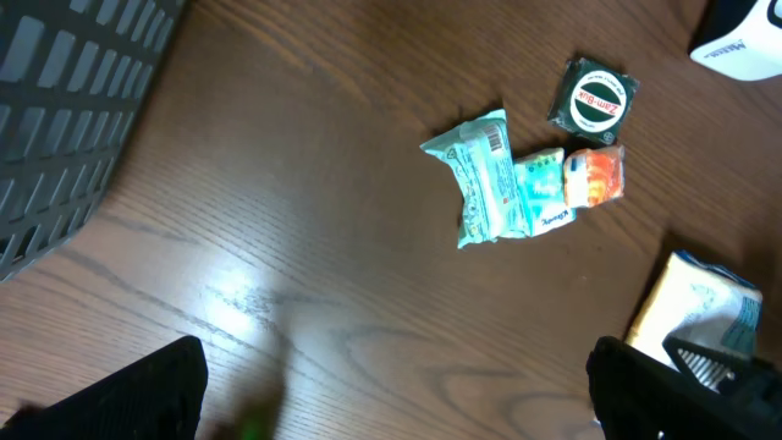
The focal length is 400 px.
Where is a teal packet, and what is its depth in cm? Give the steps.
Location: (473, 147)
Opposite edges: (462, 123), (483, 241)
Size in the image = sqrt((483 - 462)**2 + (241 - 123)**2) = 120 px
True size ~ 10.8 cm
Distance from the camera = focal length * true size / size in the image = 400 * 10.8 / 120 = 36.0 cm
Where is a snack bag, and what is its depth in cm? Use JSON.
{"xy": [593, 165], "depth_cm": 35.6}
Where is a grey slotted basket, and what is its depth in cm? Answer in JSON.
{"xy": [82, 47], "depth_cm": 20.0}
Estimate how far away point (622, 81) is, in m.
0.37
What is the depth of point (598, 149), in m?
0.36
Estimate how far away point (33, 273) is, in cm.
33.3
